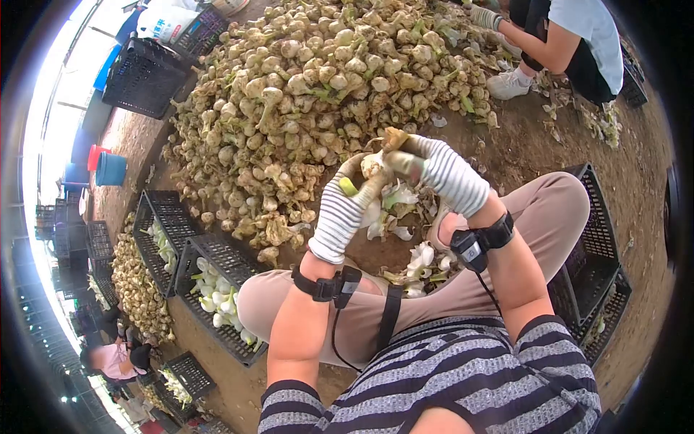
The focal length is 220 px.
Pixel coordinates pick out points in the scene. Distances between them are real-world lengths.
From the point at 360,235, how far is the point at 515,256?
0.528 metres

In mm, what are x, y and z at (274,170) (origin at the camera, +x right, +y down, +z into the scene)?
(-203, -138, 617)

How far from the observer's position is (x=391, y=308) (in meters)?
0.406

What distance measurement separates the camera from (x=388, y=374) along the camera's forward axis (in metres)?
0.226

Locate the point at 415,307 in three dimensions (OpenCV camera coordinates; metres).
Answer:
(0.141, 0.177, 0.399)

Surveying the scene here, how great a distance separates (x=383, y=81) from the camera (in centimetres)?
48.2

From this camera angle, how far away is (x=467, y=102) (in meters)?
0.565

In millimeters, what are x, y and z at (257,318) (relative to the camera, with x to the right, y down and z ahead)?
(-155, 179, 346)

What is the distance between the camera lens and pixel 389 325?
382 mm

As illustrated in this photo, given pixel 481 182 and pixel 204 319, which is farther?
pixel 204 319

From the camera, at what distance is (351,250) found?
74.2 cm

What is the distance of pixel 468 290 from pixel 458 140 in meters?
0.493

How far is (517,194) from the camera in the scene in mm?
345

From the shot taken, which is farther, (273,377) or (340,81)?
(340,81)

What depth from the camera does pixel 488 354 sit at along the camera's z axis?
0.580 feet

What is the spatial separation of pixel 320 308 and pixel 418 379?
0.177m

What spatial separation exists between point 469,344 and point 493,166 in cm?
63.4

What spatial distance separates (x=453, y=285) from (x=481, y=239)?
0.192m

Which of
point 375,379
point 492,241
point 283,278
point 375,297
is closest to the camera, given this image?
point 375,379

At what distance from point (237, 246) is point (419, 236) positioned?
0.683 m

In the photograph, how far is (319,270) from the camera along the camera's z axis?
0.989ft

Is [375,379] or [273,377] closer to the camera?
[375,379]

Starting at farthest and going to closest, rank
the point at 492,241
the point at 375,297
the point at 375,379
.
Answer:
the point at 375,297
the point at 492,241
the point at 375,379
